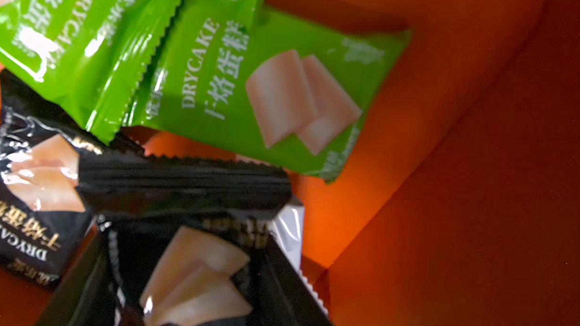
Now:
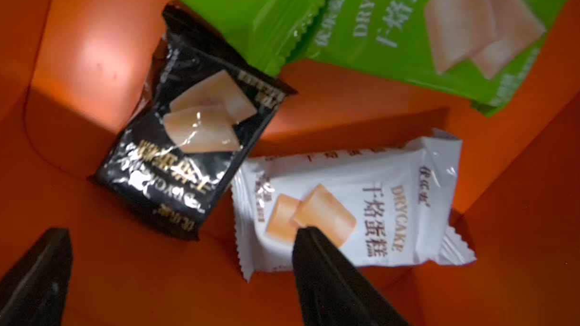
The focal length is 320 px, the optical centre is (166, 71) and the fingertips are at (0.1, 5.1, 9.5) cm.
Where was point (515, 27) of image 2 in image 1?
[334, 107]
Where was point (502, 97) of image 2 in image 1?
[329, 173]
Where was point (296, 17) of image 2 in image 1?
[120, 88]
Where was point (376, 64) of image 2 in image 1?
[208, 135]
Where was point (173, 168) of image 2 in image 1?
[23, 225]
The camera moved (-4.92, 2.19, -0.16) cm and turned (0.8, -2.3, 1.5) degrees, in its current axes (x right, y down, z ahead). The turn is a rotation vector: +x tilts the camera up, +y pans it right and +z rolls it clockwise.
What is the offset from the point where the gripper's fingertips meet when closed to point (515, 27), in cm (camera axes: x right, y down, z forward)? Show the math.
Same point in image 1: (334, 107)
Lens distortion: small
Corrected for the turn = (334, 107) rotated by (-0.8, 2.3, -1.5) degrees = (352, 108)
Disparity in x = 352 - 515 = -163 px
Pixels from centre = 352 - 166 = 186 px
Depth = (focal length * move right - pixels from centre * move ahead) / disparity = (320 * (-4.92) - 186 * (-0.16)) / (-163) = (-1574.4 - (-29.76)) / (-163) = -1544.64 / (-163) = 9.5 cm
Right of the camera = (x - centre x) * depth / focal length = (515 - 166) * 9.5 / 320 = 10.4 cm
Down from the camera = (y - centre y) * depth / focal length = (27 - 71) * 9.5 / 320 = -1.3 cm
From the fingertips = (right, down, depth) - fingertips = (10.4, -1.3, 9.5) - (0.1, 5.1, 9.5) = (10.3, -6.4, 0.0) cm
Would the fingertips close on that exact spot? no
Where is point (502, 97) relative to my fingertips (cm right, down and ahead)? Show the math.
Same point in image 1: (329, 173)
Lens distortion: small
Corrected for the turn = (329, 173) rotated by (-0.8, 2.3, -1.5) degrees = (349, 176)
Disparity in x = 349 - 502 = -153 px
Pixels from centre = 349 - 166 = 183 px
Depth = (focal length * move right - pixels from centre * move ahead) / disparity = (320 * (-4.92) - 183 * (-0.16)) / (-153) = (-1574.4 - (-29.28)) / (-153) = -1545.12 / (-153) = 10.1 cm
Right of the camera = (x - centre x) * depth / focal length = (502 - 166) * 10.1 / 320 = 10.6 cm
Down from the camera = (y - centre y) * depth / focal length = (97 - 71) * 10.1 / 320 = 0.8 cm
From the fingertips = (right, down, depth) - fingertips = (10.6, 0.8, 10.1) - (0.1, 5.1, 9.5) = (10.5, -4.3, 0.6) cm
Would the fingertips close on that exact spot? no
